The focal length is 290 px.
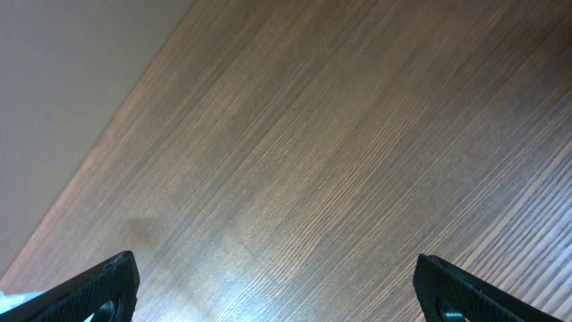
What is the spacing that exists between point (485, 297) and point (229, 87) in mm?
396

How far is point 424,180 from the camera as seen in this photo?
310mm

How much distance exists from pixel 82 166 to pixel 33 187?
0.074m

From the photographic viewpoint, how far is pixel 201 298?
370 millimetres

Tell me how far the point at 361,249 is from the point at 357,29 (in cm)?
27.0

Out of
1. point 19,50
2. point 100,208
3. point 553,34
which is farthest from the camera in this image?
point 100,208

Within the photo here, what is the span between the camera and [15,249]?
0.498 metres

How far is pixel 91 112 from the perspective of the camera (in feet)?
1.495

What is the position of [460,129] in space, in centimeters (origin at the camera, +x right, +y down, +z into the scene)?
(18.9, -3.3, 30.7)

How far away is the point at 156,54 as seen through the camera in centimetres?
47.4

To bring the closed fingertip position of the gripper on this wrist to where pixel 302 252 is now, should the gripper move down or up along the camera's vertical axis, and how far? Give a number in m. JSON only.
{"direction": "down", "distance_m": 0.074}

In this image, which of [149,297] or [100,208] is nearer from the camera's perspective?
[149,297]

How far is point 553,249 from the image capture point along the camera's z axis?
0.264 m

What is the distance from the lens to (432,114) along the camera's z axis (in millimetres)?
319

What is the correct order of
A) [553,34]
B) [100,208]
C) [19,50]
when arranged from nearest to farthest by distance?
[553,34] → [19,50] → [100,208]

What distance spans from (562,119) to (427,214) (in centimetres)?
15.6

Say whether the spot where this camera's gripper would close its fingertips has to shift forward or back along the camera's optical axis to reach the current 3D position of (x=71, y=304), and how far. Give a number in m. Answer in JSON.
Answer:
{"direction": "back", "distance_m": 0.030}

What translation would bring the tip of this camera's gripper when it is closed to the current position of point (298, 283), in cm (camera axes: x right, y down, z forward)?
(1.7, 10.7, 23.9)

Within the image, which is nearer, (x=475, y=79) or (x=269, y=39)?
(x=475, y=79)

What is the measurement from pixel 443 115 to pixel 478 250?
0.467 ft

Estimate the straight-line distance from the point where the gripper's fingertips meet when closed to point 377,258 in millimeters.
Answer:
250

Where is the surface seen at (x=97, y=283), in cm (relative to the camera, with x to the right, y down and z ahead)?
(-4.7, 3.2, 7.3)

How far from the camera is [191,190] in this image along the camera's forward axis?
40.5cm

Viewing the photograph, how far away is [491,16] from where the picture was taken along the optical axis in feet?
1.042

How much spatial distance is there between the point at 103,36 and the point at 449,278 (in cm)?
48.8

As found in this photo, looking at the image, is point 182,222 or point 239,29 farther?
point 239,29

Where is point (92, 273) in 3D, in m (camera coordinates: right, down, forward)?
(-0.049, 0.029, 0.074)
